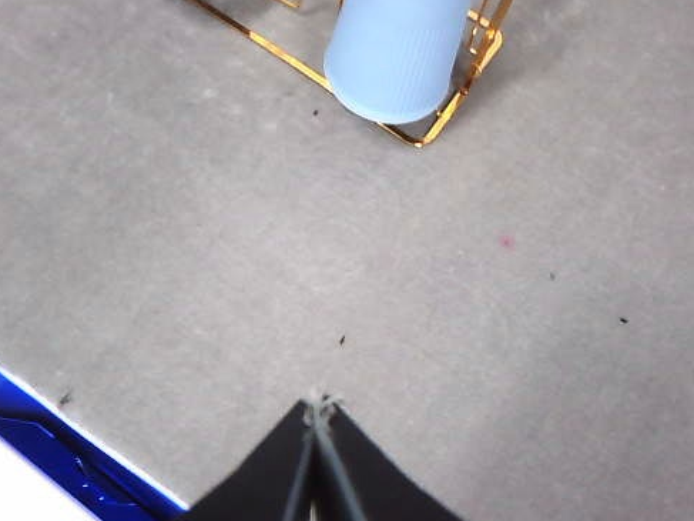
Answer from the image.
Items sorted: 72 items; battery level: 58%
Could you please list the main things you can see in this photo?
Blue cup, gold wire rack, grey surface, dark gripper, shiny blue-edged object
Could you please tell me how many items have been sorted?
72 items
Say whether pixel column 292, row 12 sits closer to the lens than pixel column 344, row 346 does. Return a boolean.
false
How far does the camera sit from the rack near column 425, row 133?
45.7 cm
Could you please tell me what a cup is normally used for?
Holding drinks
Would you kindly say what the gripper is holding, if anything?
Nothing
